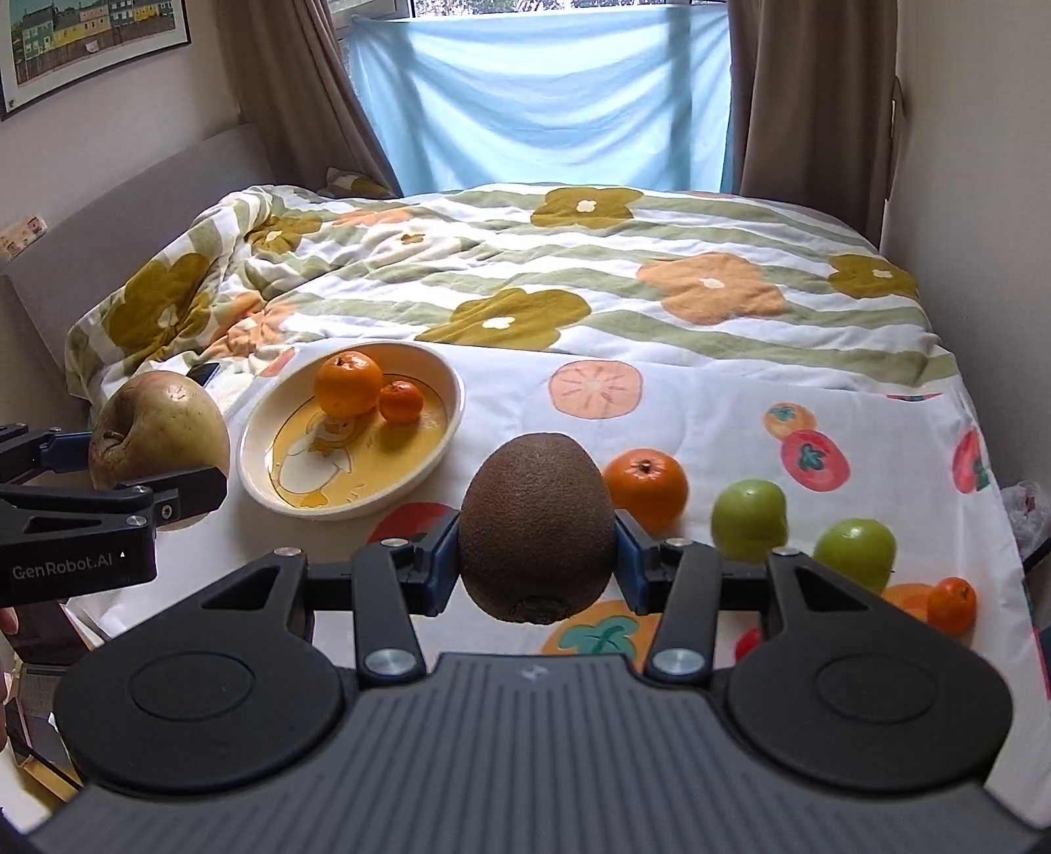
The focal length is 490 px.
Would the horizontal pixel coordinate of the centre be larger than that of the plate seen at 263,447?
A. yes B. no
A.
Which way should the camera pan to push the fruit-print cloth seen at 690,421 further from the centre of the view, left or right?
A. left B. right
A.
